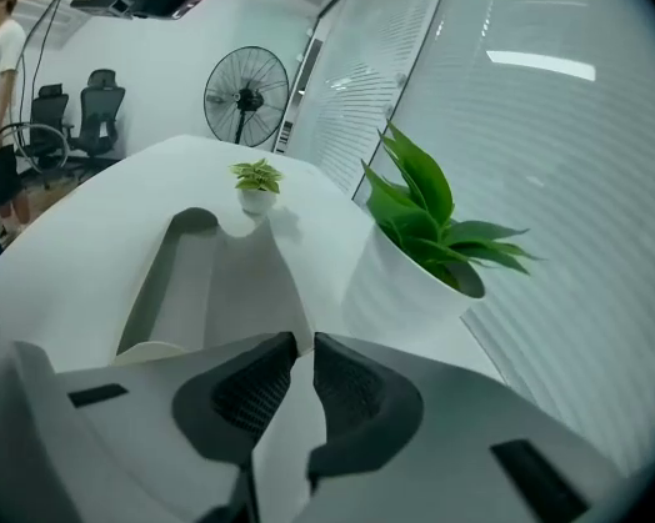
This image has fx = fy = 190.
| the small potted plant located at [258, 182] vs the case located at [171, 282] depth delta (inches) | 4 |
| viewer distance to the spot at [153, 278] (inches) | 5 |
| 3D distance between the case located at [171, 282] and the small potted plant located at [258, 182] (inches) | 6 |
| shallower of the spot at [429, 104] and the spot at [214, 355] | spot at [214, 355] |
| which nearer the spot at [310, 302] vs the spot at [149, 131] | spot at [310, 302] |
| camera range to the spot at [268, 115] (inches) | 45 |
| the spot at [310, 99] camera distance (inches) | 37 |
